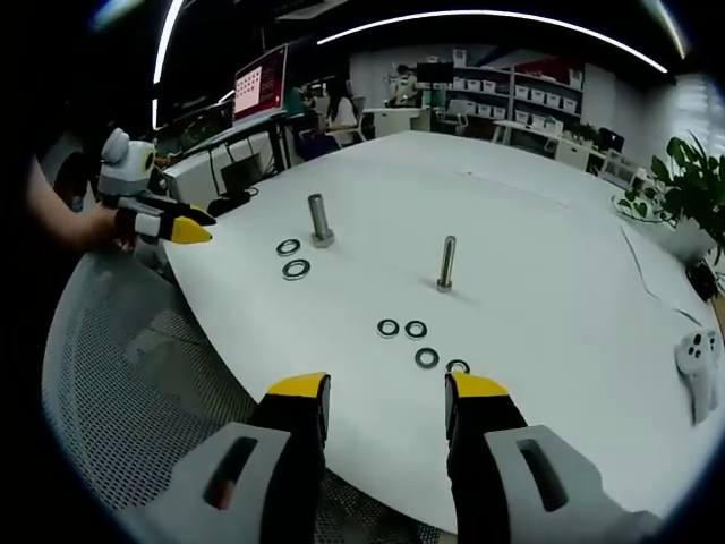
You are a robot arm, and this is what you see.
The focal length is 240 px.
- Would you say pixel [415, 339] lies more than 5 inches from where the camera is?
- Yes
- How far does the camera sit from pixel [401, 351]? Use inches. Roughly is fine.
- About 7 inches
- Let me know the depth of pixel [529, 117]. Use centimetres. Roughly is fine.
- About 319 centimetres
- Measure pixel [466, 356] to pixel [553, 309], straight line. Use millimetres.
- About 119 millimetres
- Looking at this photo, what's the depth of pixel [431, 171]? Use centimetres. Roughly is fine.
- About 53 centimetres
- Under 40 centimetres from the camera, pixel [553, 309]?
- Yes
